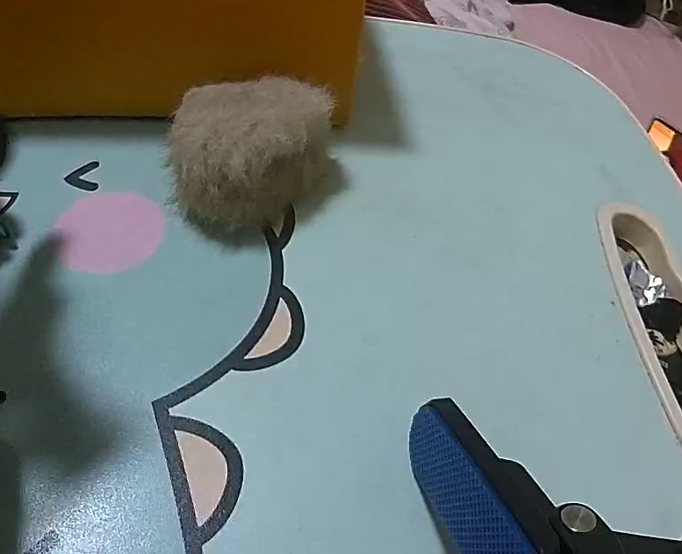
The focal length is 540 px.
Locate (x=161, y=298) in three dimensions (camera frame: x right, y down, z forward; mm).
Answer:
(-46, 6, 134)

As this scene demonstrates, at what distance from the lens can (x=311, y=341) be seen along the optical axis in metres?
0.133

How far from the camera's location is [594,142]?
0.214 m

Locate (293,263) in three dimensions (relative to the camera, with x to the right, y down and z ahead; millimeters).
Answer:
(-13, -4, 148)

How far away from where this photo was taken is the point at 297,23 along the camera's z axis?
15.8cm

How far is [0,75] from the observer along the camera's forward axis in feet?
0.511

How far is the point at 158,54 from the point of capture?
16.0 centimetres

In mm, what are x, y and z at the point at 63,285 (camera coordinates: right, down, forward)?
(-74, 3, 131)

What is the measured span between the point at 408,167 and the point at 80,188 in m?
0.110

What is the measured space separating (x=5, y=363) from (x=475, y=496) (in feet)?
0.362

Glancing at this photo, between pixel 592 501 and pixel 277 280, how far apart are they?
101mm

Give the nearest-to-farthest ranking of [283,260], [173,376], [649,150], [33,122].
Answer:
1. [173,376]
2. [283,260]
3. [33,122]
4. [649,150]

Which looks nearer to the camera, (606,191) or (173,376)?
(173,376)

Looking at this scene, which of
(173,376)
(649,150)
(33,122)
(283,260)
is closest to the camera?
(173,376)

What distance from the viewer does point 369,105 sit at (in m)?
0.204

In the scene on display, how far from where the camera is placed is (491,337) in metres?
0.141

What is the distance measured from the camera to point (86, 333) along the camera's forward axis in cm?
12.3

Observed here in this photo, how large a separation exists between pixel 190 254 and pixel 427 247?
0.226 feet

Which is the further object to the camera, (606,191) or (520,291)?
(606,191)

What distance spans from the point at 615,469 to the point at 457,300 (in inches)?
2.54

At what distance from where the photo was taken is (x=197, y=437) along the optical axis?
0.112 m

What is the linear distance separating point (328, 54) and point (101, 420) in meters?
0.131

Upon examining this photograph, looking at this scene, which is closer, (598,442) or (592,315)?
(598,442)
